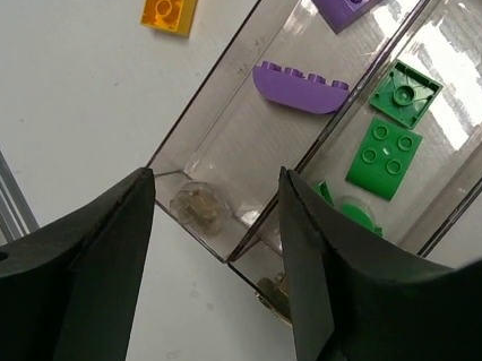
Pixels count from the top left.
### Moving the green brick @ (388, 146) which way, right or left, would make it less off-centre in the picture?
left

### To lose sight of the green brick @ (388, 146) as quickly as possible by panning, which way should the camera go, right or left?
left

